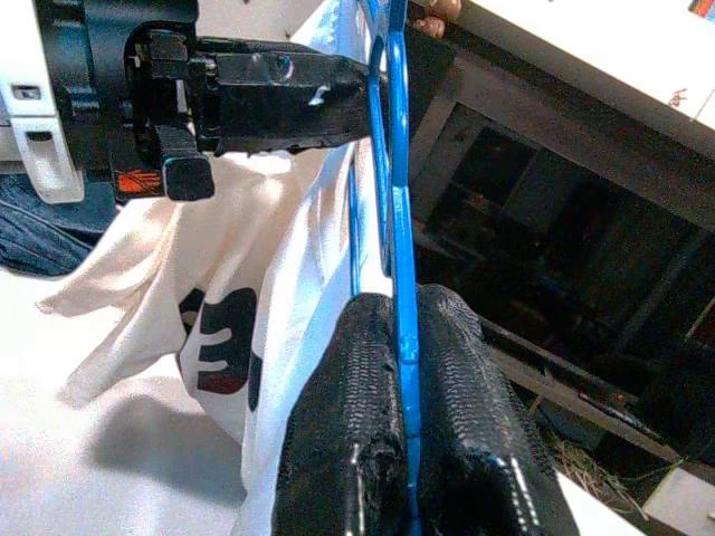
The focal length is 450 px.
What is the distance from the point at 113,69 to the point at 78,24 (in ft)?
0.047

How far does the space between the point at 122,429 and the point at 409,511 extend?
329mm

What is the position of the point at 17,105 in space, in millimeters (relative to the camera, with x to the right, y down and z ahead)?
(-101, -47, 134)

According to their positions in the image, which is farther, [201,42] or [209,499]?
[209,499]

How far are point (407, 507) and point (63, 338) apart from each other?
0.430m

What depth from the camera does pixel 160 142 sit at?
0.147 m

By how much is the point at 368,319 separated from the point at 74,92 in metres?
0.128

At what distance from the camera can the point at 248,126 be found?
0.156 m

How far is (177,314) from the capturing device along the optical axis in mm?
292

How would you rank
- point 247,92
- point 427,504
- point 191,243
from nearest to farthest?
point 427,504 → point 247,92 → point 191,243

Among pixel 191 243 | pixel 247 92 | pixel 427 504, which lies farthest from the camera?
pixel 191 243

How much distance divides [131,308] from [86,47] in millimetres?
191

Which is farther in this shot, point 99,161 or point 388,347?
point 99,161

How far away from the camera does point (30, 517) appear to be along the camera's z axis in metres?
0.247

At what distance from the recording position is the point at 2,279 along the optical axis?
44.7 cm

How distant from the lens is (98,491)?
27.5 centimetres

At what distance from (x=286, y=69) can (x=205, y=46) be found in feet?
0.099

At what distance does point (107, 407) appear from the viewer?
0.337m

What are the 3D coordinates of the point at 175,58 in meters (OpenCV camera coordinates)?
(-0.057, -0.066, 0.143)

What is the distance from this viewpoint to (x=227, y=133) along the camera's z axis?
0.156 meters

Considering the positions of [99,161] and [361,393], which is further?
[99,161]

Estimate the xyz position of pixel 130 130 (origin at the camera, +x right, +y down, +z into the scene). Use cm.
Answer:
(-7.6, -4.5, 15.2)

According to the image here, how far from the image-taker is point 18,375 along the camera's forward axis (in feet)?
1.067
